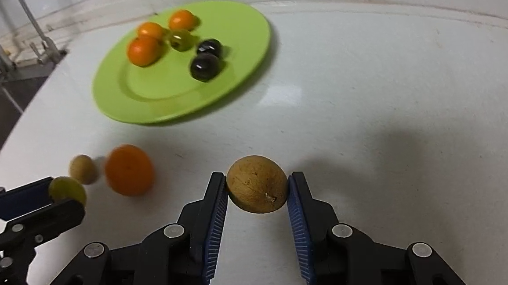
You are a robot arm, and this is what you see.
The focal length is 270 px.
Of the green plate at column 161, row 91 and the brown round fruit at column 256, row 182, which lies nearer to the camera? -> the brown round fruit
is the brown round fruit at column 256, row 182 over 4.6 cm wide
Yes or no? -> no
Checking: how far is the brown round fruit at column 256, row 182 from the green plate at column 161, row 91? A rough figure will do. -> 20 cm
